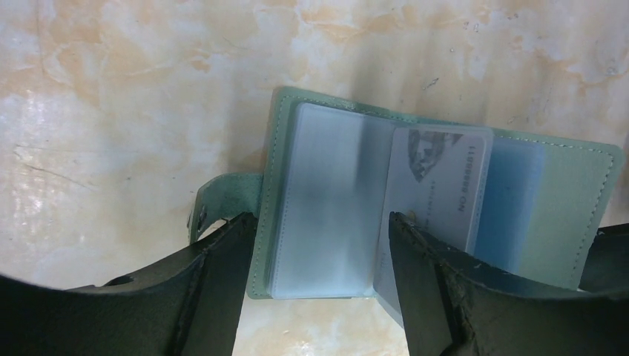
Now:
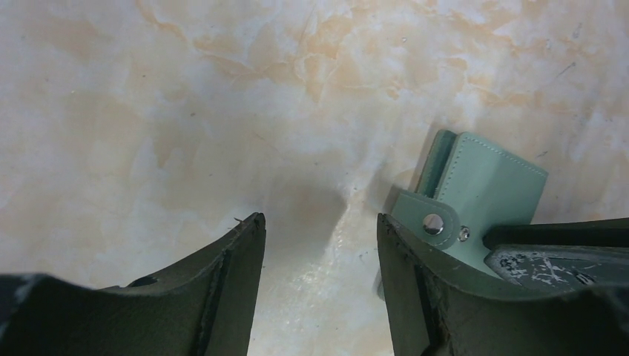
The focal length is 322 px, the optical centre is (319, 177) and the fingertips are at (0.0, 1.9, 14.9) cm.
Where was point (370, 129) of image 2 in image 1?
[185, 117]
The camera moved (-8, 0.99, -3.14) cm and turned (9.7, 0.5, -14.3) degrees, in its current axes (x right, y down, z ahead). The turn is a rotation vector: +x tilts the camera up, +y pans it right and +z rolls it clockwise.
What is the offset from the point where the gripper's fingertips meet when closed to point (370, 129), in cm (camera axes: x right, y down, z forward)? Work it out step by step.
Same point in image 1: (185, 117)
Lens distortion: small
Without the rotation = (185, 117) rotated by (-9.7, -0.5, 14.3) degrees = (197, 141)
Parallax in x = 197 - 370 = -173 px
Pixels from centre = 197 - 319 = -122 px
Depth = (focal length * move right - pixels from centre * move ahead) / parallax = (322 * (-8) - (-122) * (-3.14)) / (-173) = (-2576 - 383.08) / (-173) = -2959.08 / (-173) = 17.1 cm
Right of the camera = (x - centre x) * depth / focal length = (370 - 319) * 17.1 / 322 = 2.7 cm
Down from the camera = (y - centre y) * depth / focal length = (129 - 177) * 17.1 / 322 = -2.5 cm
Offset = (right, down, depth) - fingertips = (2.7, -2.5, 17.1) - (0.0, 1.9, 14.9) = (2.7, -4.4, 2.2) cm
Between the fingers? no
